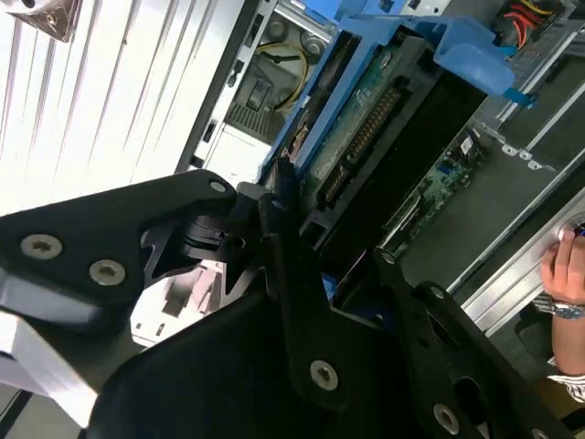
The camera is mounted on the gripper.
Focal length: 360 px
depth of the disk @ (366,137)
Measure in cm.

The disk @ (366,137) is at a depth of 11.5 cm.

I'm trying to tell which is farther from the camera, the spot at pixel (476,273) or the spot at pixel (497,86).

Comparing how far the spot at pixel (476,273) and the spot at pixel (497,86) are from the camera, the farther is the spot at pixel (476,273).

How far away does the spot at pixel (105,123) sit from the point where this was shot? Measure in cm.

The depth of the spot at pixel (105,123) is 49.8 cm.

